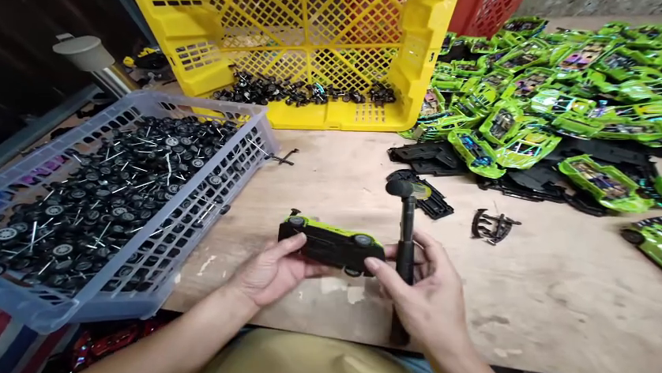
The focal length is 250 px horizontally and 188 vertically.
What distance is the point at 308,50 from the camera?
51.5 centimetres

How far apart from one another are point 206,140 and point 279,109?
0.723 feet

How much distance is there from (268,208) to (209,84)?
0.391m

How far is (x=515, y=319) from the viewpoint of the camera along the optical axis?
1.060 ft

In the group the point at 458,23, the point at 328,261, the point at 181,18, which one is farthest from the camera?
the point at 458,23

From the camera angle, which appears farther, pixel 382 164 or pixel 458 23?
pixel 458 23

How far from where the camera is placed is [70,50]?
36.0 cm

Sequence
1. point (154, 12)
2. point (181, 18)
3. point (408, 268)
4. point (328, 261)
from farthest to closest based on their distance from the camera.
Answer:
1. point (181, 18)
2. point (154, 12)
3. point (328, 261)
4. point (408, 268)

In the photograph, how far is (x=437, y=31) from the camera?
350 millimetres

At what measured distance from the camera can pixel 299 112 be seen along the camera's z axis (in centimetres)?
55.3

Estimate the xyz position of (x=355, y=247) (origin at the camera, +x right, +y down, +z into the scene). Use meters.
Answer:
(0.026, 0.085, 0.270)

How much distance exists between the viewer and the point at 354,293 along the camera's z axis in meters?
0.339

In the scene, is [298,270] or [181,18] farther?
[181,18]

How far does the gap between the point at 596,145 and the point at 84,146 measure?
0.902 meters

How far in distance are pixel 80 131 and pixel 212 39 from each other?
363mm

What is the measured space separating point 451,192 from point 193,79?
1.842 feet

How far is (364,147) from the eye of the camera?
0.500 metres

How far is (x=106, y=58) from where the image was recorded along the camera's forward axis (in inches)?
15.83

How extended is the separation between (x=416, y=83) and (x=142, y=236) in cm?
49.7

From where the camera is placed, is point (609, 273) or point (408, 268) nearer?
point (408, 268)

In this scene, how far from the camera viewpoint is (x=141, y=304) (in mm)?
306

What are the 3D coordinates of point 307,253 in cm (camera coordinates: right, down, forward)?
(-2.9, 10.9, 31.1)

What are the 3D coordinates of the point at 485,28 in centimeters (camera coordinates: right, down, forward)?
(43.3, -59.0, 68.3)
